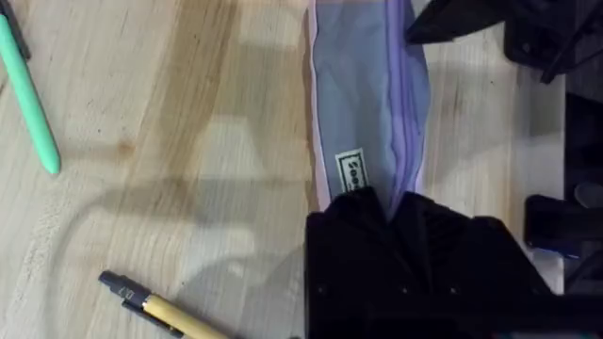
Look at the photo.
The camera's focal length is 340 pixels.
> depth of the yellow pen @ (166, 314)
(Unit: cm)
21.8 cm
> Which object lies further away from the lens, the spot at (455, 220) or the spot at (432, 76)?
The spot at (432, 76)
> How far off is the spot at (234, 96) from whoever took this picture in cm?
26.0 cm
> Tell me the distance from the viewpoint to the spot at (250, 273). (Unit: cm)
24.1 cm
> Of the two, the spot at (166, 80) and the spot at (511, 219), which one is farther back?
The spot at (511, 219)
